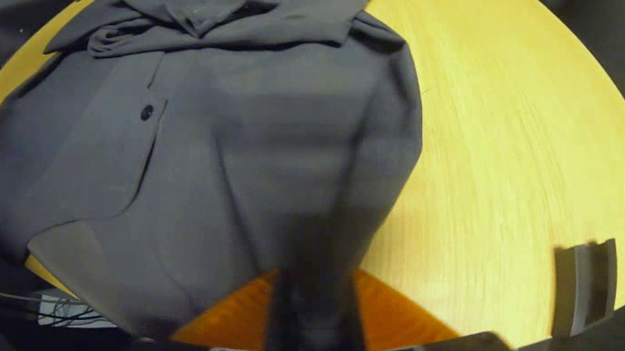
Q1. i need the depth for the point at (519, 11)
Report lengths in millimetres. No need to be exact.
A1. Around 293 mm

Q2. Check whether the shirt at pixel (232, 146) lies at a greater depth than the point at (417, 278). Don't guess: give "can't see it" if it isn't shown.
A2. Yes

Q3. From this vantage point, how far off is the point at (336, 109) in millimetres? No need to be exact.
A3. Around 192 mm

